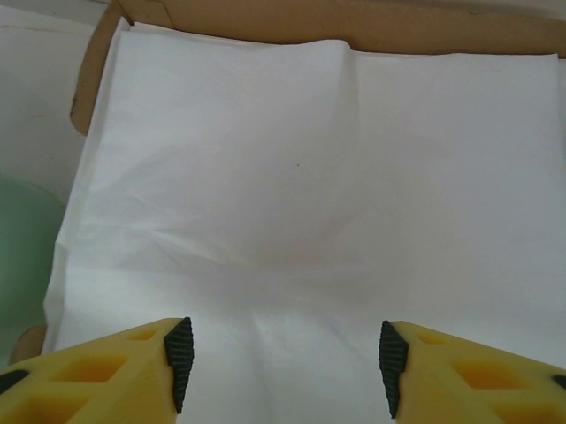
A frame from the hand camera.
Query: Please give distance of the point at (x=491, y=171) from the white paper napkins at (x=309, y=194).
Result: The straight-line distance between the point at (x=491, y=171) and the white paper napkins at (x=309, y=194) is 7.4 cm.
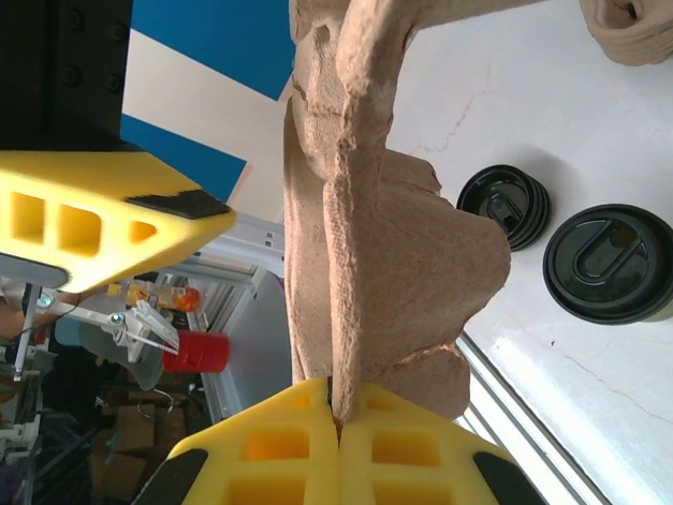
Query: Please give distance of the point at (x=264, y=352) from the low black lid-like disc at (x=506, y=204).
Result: The straight-line distance between the point at (x=264, y=352) and the low black lid-like disc at (x=506, y=204) is 56.2 cm.
